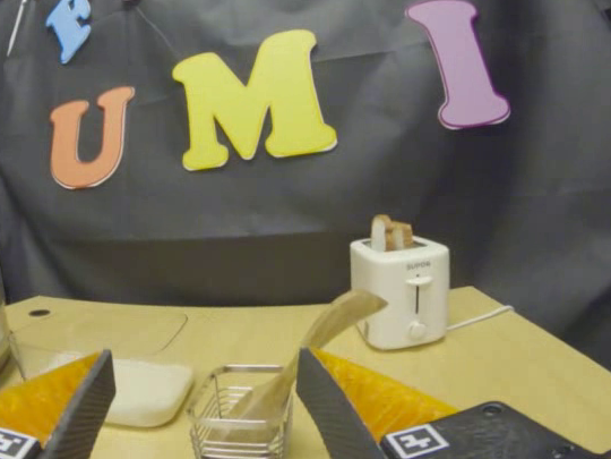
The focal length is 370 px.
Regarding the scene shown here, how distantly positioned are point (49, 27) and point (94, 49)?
34.8 cm

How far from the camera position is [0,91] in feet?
3.027

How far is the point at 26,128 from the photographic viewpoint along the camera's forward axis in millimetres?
905

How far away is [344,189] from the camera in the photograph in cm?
72.2

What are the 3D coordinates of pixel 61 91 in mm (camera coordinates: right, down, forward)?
(-734, -505, 907)

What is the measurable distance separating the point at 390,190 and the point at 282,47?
0.414 m

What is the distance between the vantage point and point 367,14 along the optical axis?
2.197ft

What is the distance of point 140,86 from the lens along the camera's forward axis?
837 mm

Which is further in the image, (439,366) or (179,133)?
(179,133)

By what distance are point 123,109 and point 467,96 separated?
2.713 feet

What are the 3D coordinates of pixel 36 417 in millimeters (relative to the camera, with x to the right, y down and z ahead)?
(-72, 65, 73)

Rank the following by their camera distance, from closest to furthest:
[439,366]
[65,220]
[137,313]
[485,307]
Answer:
[439,366] → [485,307] → [137,313] → [65,220]

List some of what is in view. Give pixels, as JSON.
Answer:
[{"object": "chopstick holder", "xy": [239, 442]}, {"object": "wooden spoon", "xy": [345, 314]}]

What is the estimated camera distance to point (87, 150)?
34.37 inches

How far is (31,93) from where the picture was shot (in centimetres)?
91.5

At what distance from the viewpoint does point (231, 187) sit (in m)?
0.782

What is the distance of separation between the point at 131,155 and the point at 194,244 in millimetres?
311

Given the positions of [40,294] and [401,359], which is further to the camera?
[40,294]
